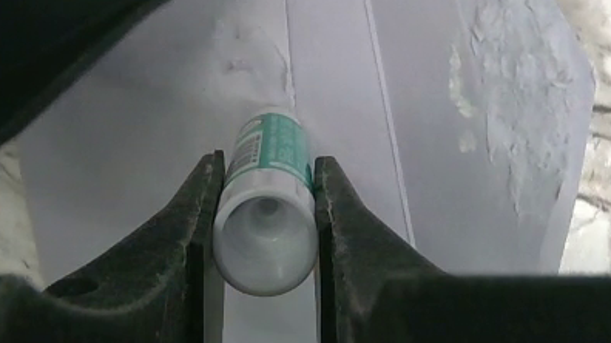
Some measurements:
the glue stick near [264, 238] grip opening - 2 centimetres.
